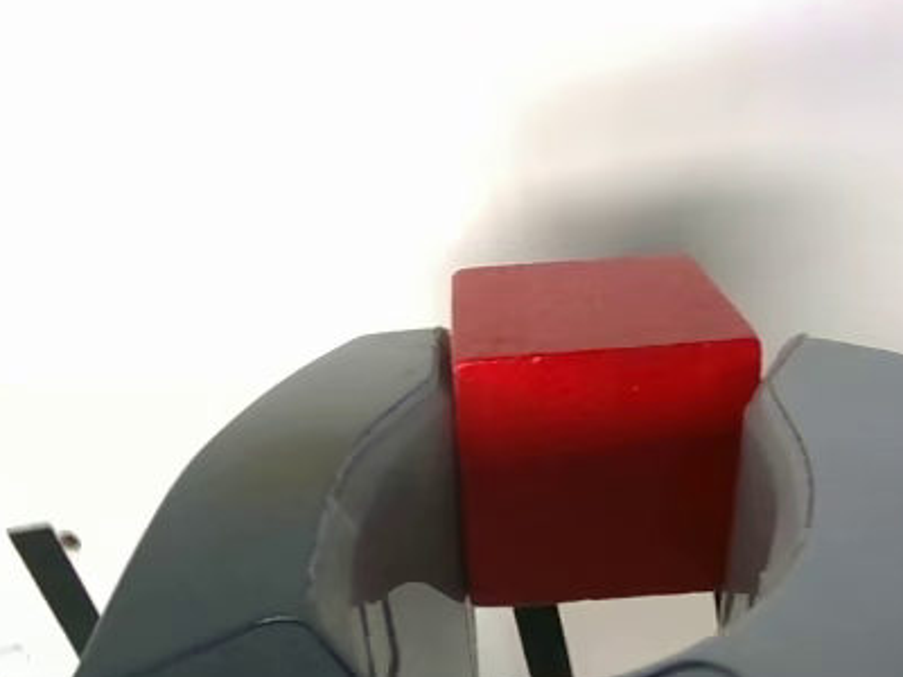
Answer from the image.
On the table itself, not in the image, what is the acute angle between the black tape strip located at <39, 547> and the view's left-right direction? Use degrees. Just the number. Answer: 76
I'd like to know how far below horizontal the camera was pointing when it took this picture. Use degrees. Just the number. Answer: 68
